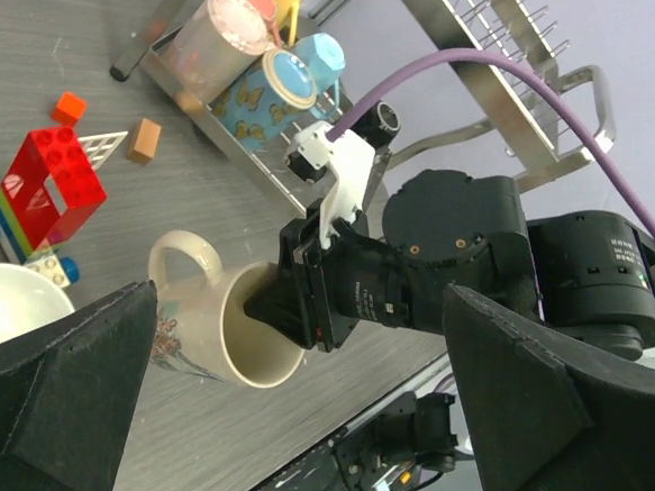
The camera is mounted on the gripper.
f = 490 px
- When the light blue mug located at 272,93 is moved to the beige mug located at 216,345, is the motion up or down in the image?
= down
- Is the light blue mug located at 272,93 narrow enough to fit between fingers that open to 0.2 meters? (Y/N)
= Y
- The light blue mug located at 272,93 is the goal; which way does the beige mug located at 216,345 move relative to the camera: farther or closer?
= farther
